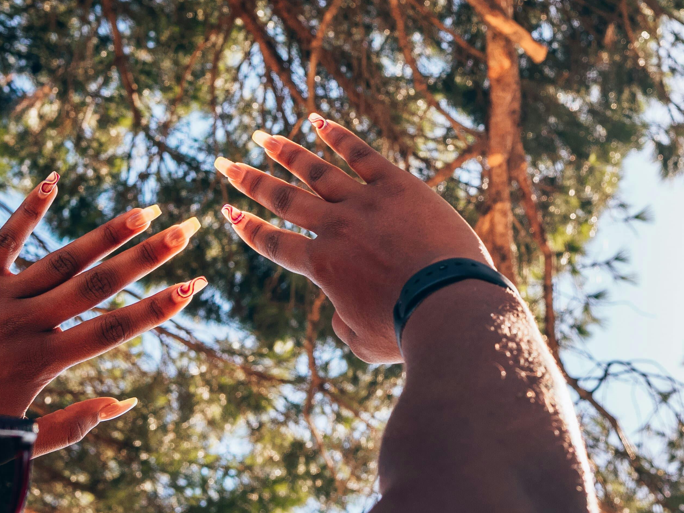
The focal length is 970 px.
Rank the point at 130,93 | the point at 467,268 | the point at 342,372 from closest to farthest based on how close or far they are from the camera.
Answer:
the point at 467,268 < the point at 130,93 < the point at 342,372

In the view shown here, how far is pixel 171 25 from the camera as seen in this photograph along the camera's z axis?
395 cm

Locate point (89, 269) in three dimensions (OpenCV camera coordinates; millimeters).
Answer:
(-310, 12, 1278)

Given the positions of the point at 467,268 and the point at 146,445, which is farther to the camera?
the point at 146,445

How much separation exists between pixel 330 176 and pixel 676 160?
11.4ft

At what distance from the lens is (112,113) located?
4.15 metres

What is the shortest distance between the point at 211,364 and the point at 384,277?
3.22 meters

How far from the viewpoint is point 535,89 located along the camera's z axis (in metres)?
3.74

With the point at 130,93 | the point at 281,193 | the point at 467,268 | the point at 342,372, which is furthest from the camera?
the point at 342,372

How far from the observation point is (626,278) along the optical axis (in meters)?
3.88

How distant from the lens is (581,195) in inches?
158

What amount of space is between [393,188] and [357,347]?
19cm

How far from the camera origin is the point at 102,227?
4.12 feet

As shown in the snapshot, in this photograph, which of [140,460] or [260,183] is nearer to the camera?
[260,183]

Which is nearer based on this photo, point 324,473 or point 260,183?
point 260,183

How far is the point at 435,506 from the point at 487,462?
5 cm

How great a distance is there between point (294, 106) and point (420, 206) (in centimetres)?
247

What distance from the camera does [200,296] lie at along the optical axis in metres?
4.29

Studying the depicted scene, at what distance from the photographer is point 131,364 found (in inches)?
181

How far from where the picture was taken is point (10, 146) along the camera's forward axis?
4760mm

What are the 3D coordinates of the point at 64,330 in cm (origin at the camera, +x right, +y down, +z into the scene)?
(-33, 9, 126)

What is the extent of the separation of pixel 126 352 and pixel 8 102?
1470 mm

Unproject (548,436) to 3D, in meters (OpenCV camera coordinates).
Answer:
(0.16, 0.14, 0.75)
